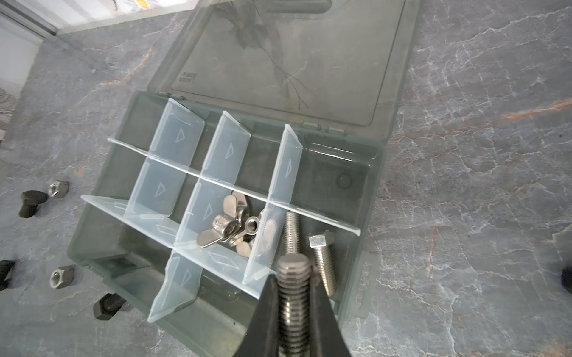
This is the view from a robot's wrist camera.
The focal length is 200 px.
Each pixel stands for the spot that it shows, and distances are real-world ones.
- point (73, 135) to point (144, 266) straight line: 287 mm
- camera-to-point (73, 135) distance: 352 mm
- real distance point (493, 165) to point (61, 251): 548 mm
- real distance point (67, 37) to point (491, 212): 758 mm
- farther from lens, point (61, 251) or point (493, 165): point (61, 251)
- point (491, 212) depth from viewpoint: 167 mm
- farther of point (144, 266) and point (472, 84): point (144, 266)
